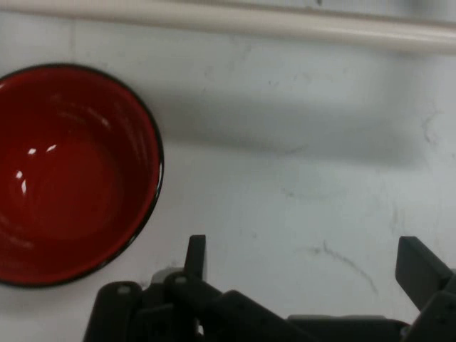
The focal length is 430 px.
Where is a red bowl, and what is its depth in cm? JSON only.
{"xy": [68, 174], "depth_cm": 34.1}
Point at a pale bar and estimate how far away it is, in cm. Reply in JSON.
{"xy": [285, 24], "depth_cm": 25.0}
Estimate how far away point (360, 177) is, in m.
0.348
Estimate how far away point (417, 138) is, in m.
0.357
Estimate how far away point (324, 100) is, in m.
0.365
